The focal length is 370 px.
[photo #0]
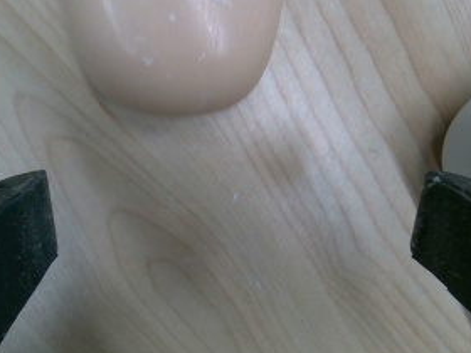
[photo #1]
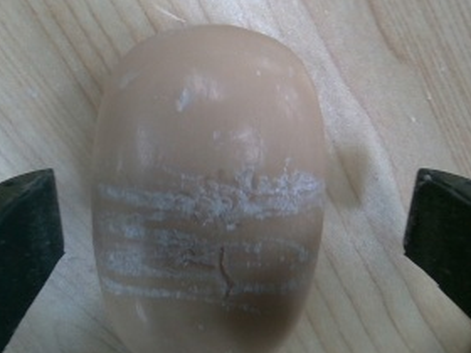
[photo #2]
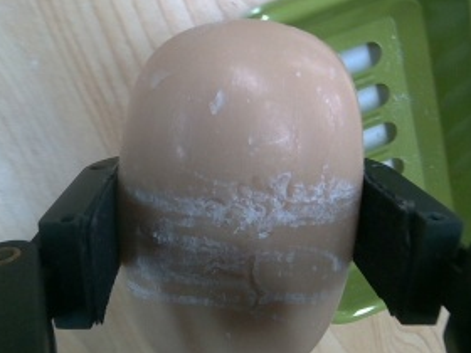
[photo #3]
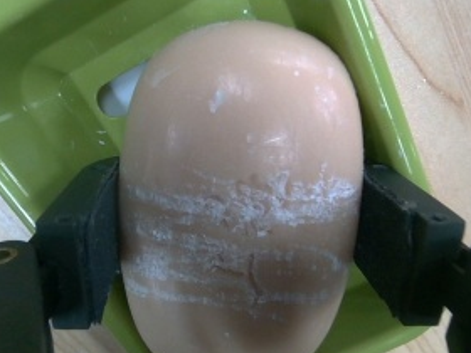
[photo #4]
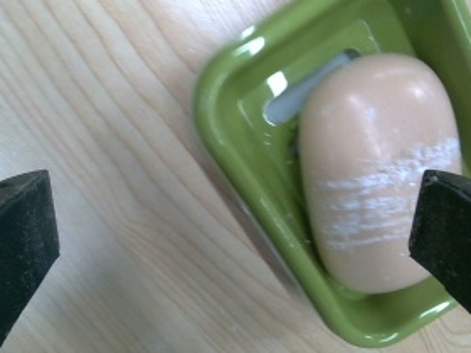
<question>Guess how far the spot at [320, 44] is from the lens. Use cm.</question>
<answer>About 13.9 cm.</answer>
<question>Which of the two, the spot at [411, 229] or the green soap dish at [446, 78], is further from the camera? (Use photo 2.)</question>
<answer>The green soap dish at [446, 78].</answer>
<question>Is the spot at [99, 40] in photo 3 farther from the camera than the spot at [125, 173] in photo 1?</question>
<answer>Yes.</answer>
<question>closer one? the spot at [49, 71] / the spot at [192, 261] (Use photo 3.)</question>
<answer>The spot at [192, 261].</answer>
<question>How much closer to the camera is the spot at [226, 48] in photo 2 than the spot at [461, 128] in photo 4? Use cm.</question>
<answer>7.3 cm.</answer>
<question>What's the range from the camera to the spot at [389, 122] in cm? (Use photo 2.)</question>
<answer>About 16.3 cm.</answer>
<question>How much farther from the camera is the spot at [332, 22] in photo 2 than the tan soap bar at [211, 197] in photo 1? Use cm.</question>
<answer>6.6 cm.</answer>
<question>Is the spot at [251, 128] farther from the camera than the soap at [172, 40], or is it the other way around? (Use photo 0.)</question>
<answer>The spot at [251, 128].</answer>
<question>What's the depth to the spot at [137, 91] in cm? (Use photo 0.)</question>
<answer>About 9.0 cm.</answer>
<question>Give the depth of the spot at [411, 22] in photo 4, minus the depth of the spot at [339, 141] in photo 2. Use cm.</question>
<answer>5.5 cm.</answer>
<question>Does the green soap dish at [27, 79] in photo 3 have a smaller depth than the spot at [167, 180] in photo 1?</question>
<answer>No.</answer>
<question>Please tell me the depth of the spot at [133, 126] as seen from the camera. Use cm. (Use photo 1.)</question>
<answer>About 7.4 cm.</answer>
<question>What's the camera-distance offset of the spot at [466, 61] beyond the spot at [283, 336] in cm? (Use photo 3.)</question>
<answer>About 4.1 cm.</answer>
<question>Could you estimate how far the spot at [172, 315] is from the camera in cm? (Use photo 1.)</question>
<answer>About 8.1 cm.</answer>
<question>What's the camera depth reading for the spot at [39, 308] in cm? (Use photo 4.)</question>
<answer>About 15.8 cm.</answer>
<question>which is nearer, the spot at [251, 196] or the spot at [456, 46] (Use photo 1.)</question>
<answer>The spot at [251, 196].</answer>
